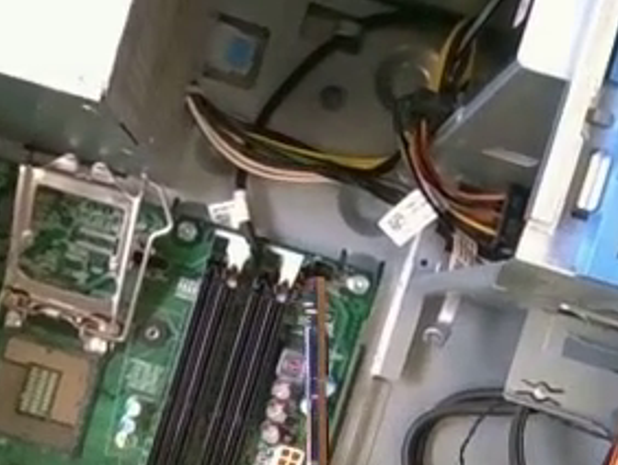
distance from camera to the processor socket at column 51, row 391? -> 34.2 centimeters
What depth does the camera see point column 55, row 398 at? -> 34.0 centimeters
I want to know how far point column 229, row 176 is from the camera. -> 36.0 centimeters
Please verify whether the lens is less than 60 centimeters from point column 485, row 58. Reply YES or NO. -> YES
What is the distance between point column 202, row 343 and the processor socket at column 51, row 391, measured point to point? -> 6.5 centimeters
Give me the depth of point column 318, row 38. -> 37.1 centimeters
